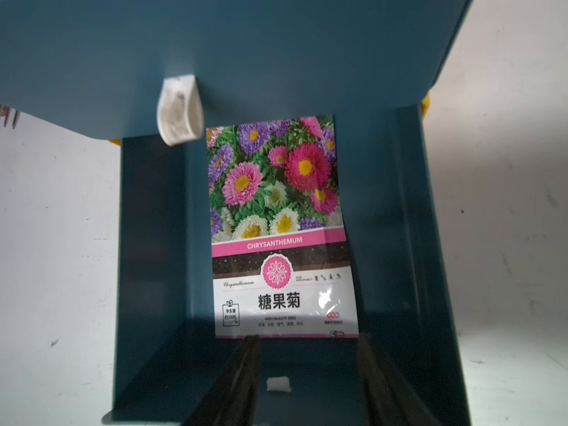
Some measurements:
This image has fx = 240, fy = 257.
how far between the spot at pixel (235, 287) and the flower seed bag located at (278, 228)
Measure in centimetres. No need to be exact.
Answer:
It comes to 6 centimetres.
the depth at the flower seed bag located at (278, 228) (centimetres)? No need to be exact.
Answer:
That's 19 centimetres.
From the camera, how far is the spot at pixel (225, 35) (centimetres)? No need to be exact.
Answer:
Around 7 centimetres.
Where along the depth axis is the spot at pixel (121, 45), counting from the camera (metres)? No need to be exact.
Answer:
Its depth is about 0.08 metres.
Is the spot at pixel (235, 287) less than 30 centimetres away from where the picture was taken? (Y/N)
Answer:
Y
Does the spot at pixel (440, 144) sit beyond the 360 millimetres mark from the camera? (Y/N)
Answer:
N
